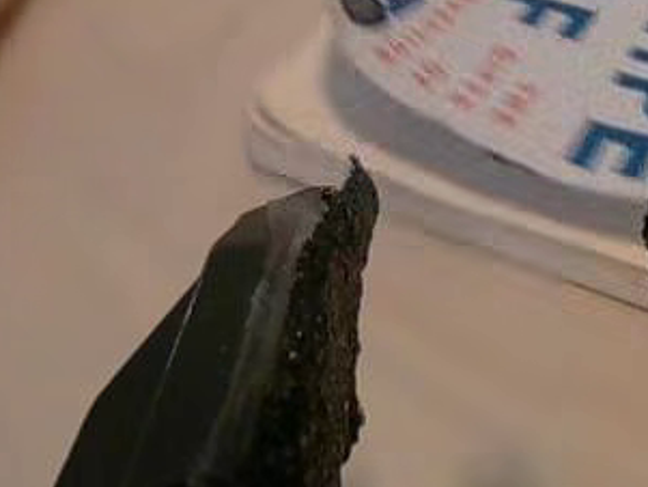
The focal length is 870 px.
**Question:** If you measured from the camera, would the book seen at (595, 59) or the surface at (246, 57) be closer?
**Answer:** book seen at (595, 59)

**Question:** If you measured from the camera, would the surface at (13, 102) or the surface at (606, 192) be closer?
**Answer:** surface at (606, 192)

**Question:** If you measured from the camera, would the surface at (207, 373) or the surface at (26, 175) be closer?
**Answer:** surface at (207, 373)

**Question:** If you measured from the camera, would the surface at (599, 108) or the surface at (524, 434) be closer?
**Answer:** surface at (524, 434)

